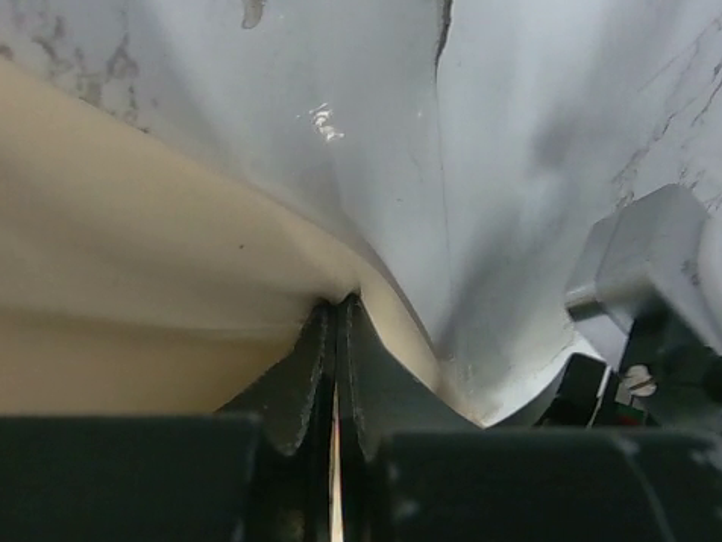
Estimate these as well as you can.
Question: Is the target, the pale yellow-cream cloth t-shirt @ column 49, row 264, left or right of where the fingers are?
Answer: left

